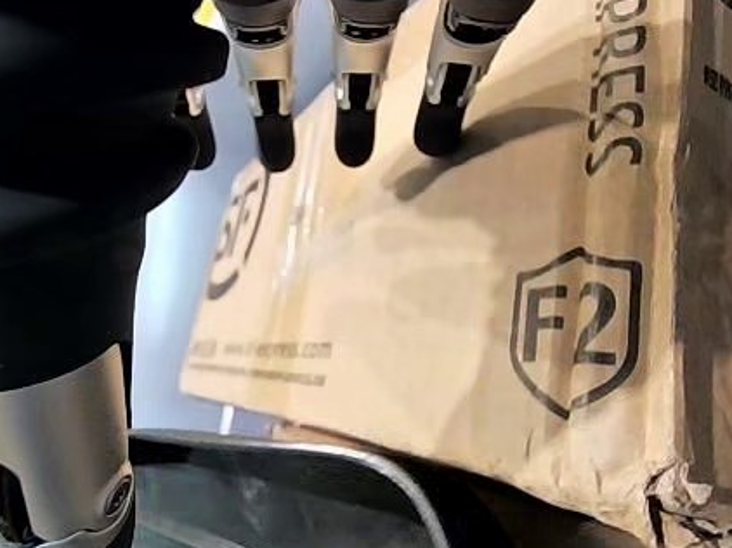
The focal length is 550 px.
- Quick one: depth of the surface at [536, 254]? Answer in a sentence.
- From the viewpoint of this photo, the surface at [536, 254] is 145 millimetres away.
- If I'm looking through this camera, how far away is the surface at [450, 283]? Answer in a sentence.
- Judging by eye, the surface at [450, 283] is 168 millimetres from the camera.
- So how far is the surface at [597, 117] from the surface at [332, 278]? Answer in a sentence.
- As the crow flies, the surface at [597, 117] to the surface at [332, 278] is 115 millimetres.
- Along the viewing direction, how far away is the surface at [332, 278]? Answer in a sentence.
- The surface at [332, 278] has a depth from the camera of 222 millimetres.
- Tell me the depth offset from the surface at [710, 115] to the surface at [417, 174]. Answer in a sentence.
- Along the depth axis, the surface at [417, 174] lies beyond the surface at [710, 115] by 55 millimetres.
